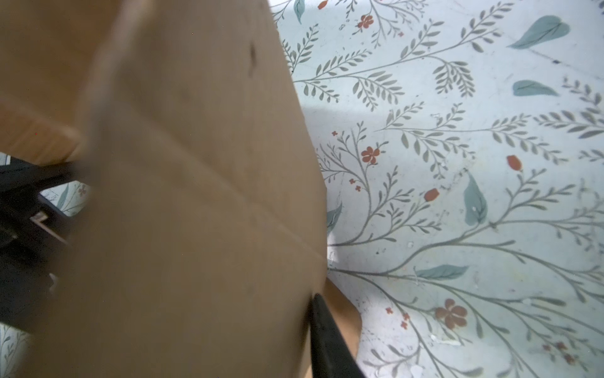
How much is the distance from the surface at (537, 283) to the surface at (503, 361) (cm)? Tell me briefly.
~4.5 cm
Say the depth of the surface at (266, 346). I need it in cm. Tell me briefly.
Maybe 6.4 cm.
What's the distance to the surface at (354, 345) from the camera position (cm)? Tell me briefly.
13.6 cm from the camera.
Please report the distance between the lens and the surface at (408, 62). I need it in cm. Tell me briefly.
Maybe 16.6 cm.
